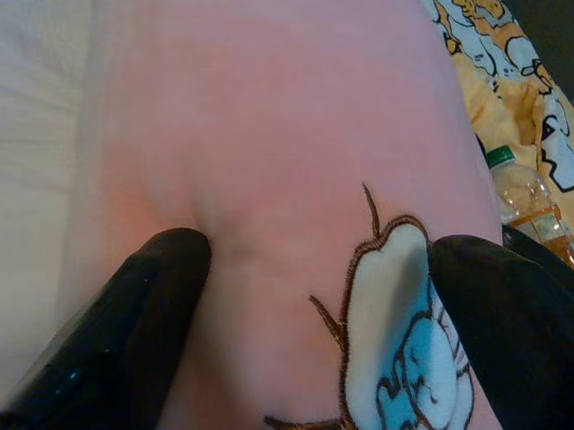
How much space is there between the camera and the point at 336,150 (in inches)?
4.47

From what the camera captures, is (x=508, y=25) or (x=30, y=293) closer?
(x=30, y=293)

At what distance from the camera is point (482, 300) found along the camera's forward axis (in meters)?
0.078

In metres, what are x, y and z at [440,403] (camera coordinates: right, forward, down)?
(0.042, 0.101, 0.052)

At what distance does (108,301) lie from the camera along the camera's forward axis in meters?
0.066

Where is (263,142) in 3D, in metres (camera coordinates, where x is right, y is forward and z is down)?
(-0.008, 0.109, -0.021)

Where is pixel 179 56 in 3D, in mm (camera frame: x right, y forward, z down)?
(-37, 123, -53)

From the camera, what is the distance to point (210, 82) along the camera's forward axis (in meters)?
0.116

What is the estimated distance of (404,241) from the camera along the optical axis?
110 mm

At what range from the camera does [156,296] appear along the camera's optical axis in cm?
7.0

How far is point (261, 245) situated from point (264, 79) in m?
0.056

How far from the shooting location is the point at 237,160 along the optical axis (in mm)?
106

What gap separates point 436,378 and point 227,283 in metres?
0.064

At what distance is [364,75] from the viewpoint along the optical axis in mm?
136

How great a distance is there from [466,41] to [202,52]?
67.4cm

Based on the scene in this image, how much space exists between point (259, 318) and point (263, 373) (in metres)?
0.013

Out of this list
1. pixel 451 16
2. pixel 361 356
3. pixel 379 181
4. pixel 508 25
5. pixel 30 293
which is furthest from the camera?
pixel 508 25

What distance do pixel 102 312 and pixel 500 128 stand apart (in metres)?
0.511

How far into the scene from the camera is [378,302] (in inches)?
3.92

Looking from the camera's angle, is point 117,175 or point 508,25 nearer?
point 117,175

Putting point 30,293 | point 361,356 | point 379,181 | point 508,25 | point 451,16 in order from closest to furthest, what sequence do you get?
point 361,356 < point 379,181 < point 30,293 < point 451,16 < point 508,25

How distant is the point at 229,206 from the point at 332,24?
8.9cm
